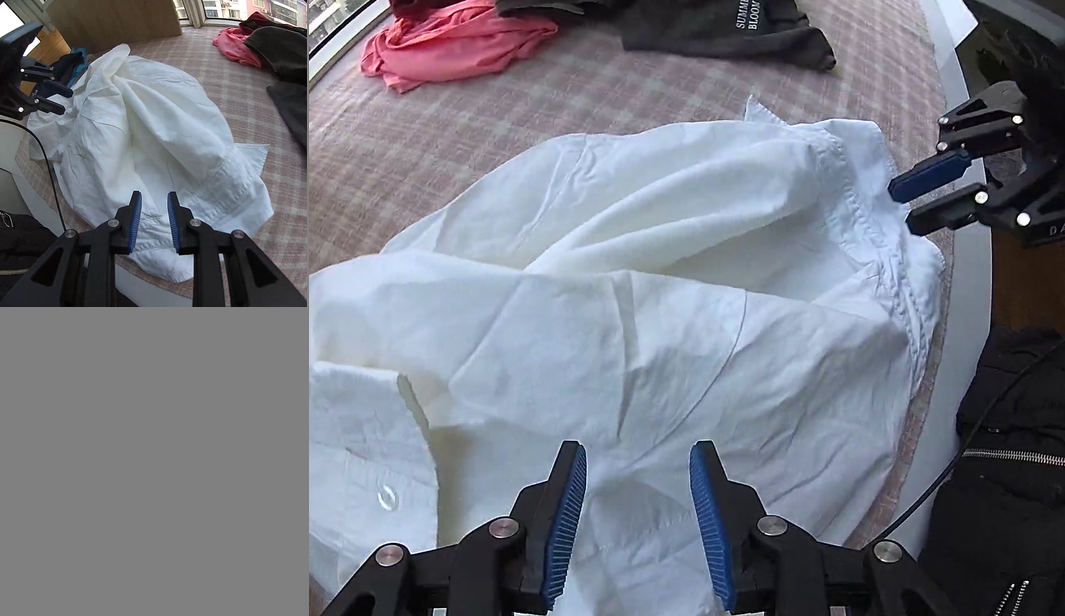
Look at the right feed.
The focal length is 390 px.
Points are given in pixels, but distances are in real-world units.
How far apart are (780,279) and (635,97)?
0.552ft

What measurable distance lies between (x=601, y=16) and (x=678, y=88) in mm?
115

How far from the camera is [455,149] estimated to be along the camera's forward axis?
224mm

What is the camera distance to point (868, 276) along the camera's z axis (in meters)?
0.233

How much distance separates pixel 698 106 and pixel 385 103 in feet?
0.871

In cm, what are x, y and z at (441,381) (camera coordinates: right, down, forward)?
(-11.6, 3.3, 15.6)

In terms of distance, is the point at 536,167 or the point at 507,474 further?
the point at 536,167

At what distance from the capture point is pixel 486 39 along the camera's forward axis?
23.7 cm

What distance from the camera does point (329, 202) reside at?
7.75 inches

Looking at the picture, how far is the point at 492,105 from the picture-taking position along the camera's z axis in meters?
0.238

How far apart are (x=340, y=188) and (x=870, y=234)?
0.392 metres

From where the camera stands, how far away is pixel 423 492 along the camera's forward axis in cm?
14.0

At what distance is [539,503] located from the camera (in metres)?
0.075

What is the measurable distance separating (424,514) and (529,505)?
0.399 feet

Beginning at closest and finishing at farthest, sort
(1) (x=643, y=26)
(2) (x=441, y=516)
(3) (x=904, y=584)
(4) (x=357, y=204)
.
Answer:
(3) (x=904, y=584) < (2) (x=441, y=516) < (4) (x=357, y=204) < (1) (x=643, y=26)

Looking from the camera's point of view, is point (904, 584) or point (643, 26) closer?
point (904, 584)

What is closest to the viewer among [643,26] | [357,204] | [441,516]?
[441,516]

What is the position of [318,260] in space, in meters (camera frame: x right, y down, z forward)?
(-0.259, -0.044, 0.185)

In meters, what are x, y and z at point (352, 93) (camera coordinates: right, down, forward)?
(-0.305, -0.220, 0.226)

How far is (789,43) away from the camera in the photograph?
303 mm

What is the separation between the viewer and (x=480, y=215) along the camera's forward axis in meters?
0.203

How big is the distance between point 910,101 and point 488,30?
0.451 metres

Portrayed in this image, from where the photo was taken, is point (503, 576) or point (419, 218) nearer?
point (503, 576)
